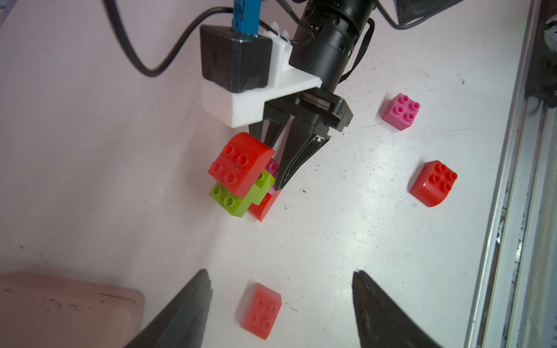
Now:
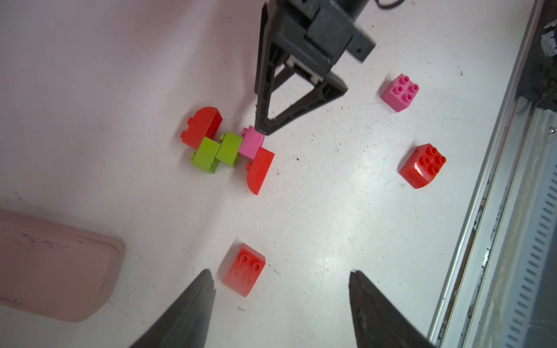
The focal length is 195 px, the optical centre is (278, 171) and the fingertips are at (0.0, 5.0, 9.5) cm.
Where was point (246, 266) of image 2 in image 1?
[262, 309]
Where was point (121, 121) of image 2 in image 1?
[132, 175]
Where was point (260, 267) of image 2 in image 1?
[276, 308]
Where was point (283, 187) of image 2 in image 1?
[292, 221]
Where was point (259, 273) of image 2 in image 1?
[276, 314]
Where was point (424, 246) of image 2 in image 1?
[445, 267]
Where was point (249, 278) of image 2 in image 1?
[266, 321]
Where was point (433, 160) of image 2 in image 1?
[444, 177]
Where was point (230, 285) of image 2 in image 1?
[249, 329]
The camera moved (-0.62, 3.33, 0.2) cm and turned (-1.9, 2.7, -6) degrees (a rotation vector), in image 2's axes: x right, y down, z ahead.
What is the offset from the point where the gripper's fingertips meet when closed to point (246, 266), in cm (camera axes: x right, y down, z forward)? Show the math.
Same point in image 1: (262, 309)
Lens distortion: small, but non-square pixels can throw off triangulation
Estimated depth: about 21.7 cm
Right of the camera: about -3.6 cm
Down from the camera: about 9.9 cm
From the fingertips = (right, down, depth) - fingertips = (-3.6, 9.9, 21.7) - (0.0, 5.0, 9.5) = (-3.6, 4.9, 12.2) cm
Between the fingers? no
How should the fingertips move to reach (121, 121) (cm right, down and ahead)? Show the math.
Same point in image 1: (132, 175)
Lens distortion: small, but non-square pixels can throw off triangulation
Estimated depth: about 23.2 cm
Right of the camera: about -18.7 cm
Down from the camera: about -5.6 cm
From the fingertips = (right, down, depth) - fingertips = (-18.7, -5.6, 23.2) - (0.0, 5.0, 9.5) = (-18.7, -10.6, 13.7) cm
Between the fingers? no
